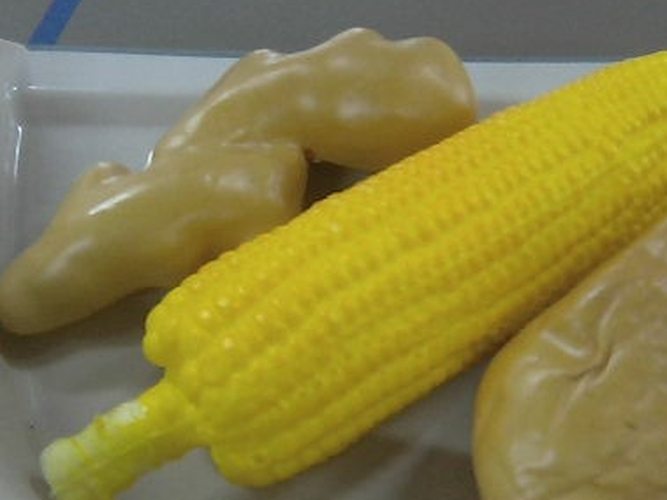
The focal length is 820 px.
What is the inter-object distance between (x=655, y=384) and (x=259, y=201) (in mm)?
105

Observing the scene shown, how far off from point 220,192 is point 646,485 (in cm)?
12.1

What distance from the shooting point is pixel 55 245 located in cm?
21.2

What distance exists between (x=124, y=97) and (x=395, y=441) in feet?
0.45

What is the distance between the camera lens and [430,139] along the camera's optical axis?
0.732ft

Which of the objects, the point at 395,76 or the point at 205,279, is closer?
the point at 205,279

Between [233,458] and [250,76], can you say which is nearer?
[233,458]

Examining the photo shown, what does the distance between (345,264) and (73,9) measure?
201 mm

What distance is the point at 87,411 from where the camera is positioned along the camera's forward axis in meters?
0.21

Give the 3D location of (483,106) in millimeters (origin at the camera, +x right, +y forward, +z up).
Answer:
(44, 242, 42)

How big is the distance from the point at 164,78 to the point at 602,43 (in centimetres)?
16.7

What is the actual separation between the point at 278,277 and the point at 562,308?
0.204 ft

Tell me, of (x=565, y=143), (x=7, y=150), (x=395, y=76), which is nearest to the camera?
(x=565, y=143)

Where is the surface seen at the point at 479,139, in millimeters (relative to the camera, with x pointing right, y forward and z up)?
(36, 201, 27)

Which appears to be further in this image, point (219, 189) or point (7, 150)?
point (7, 150)

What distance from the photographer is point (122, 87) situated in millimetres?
260

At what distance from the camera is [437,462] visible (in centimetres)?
20.5

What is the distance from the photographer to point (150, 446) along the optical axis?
175 mm

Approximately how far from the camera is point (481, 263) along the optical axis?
0.18m

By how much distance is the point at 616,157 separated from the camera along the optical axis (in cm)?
19.6

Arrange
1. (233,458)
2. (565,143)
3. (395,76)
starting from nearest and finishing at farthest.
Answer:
(233,458) < (565,143) < (395,76)

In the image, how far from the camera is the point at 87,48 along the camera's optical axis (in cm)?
31.0

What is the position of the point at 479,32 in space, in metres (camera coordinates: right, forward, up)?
(0.056, 0.315, 0.084)
